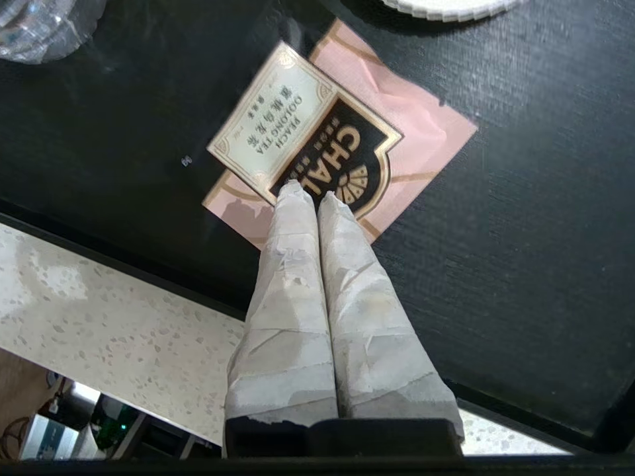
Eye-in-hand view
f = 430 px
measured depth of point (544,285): 18 cm
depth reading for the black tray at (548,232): 18 cm
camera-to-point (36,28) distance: 13 cm
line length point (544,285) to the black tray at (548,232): 2 cm
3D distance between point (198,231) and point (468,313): 12 cm
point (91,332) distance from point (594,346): 22 cm
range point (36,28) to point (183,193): 7 cm
